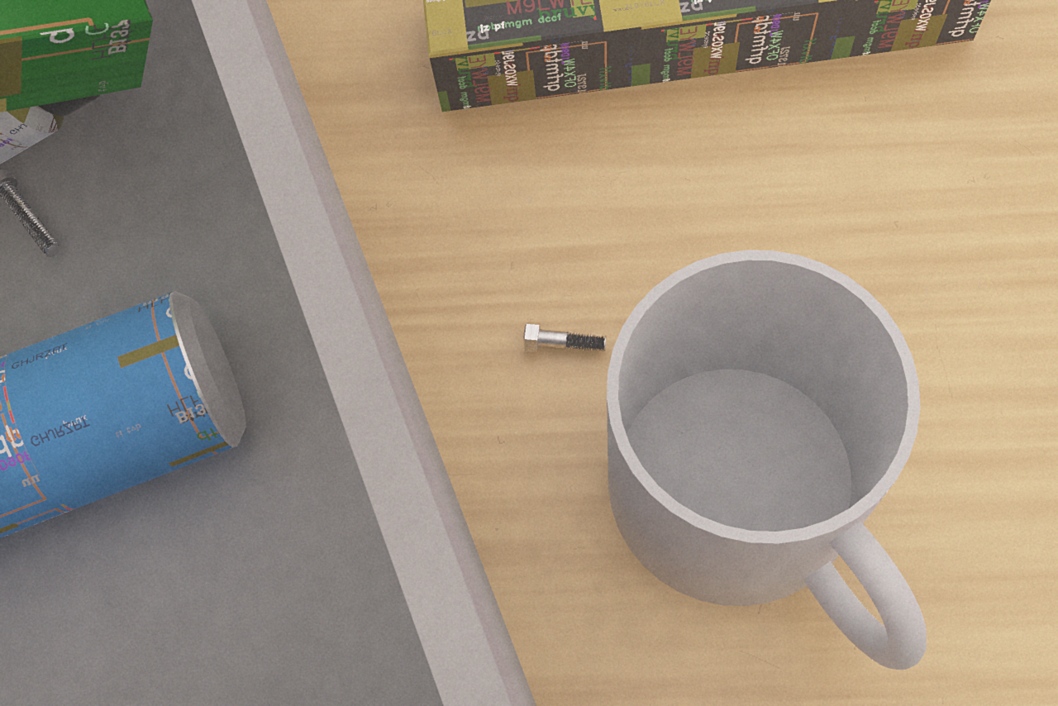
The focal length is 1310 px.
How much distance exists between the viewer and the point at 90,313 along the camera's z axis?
455 mm

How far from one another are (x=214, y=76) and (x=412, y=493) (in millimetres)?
328

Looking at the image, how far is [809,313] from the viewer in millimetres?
375

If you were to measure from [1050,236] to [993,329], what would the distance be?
0.041 metres

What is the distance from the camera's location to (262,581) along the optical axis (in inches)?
16.44

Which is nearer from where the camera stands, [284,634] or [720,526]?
[720,526]

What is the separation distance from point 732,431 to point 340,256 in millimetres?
235

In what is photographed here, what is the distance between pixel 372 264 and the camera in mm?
458

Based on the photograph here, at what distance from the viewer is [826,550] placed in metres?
0.355

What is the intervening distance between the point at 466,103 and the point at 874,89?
5.80 inches

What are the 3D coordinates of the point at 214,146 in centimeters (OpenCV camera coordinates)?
(-11.5, -7.5, 47.6)

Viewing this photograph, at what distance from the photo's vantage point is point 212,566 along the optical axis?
1.379 ft

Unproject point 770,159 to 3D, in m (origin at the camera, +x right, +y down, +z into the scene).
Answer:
(0.086, -0.069, 0.464)

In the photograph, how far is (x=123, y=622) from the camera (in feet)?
1.364

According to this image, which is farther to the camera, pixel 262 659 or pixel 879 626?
pixel 262 659

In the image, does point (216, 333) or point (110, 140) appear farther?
point (110, 140)

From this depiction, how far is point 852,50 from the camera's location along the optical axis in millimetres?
472
